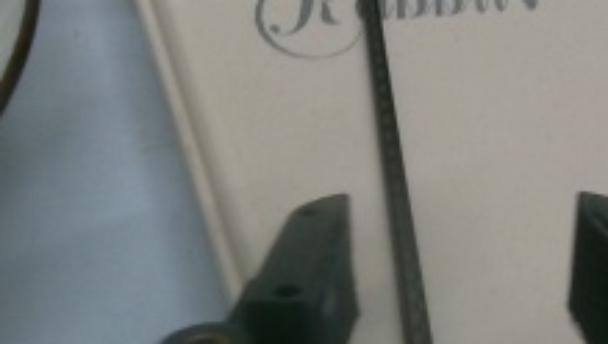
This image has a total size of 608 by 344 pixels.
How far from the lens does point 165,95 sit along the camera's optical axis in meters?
0.141

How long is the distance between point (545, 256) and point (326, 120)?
0.218ft

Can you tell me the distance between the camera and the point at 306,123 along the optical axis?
0.154m

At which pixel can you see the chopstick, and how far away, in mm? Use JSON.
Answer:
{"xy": [387, 123], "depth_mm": 158}

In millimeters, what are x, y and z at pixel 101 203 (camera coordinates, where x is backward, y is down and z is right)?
(-137, 7, -42)

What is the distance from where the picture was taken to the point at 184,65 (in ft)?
0.514

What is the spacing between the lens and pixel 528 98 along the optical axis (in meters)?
0.173

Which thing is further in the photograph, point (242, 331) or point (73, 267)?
point (73, 267)

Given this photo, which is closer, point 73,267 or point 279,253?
point 279,253

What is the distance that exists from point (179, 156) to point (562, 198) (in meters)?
0.100

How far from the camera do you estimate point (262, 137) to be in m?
0.150

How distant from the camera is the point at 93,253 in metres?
0.131

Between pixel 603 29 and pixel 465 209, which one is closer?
pixel 465 209

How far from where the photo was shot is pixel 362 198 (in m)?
0.146

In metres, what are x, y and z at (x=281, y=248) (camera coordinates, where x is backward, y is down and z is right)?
(-0.088, 0.011, -0.003)

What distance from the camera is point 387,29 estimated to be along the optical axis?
17.6cm

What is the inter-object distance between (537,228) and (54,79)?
4.82 inches
